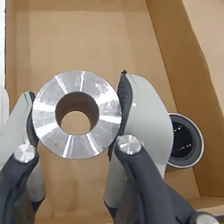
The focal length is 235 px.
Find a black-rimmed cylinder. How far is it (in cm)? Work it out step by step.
Position in the image: (184, 140)
Endpoints: (185, 168), (187, 118)
Size in the image = √((187 − 185)² + (168 − 118)²) = 50 px
Actual size ≈ 4.7 cm
Depth = focal length × actual size / size in the image = 235 × 4.7 / 50 = 22.1 cm
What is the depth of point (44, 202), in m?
0.237
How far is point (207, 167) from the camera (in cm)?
25.3
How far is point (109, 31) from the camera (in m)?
0.336
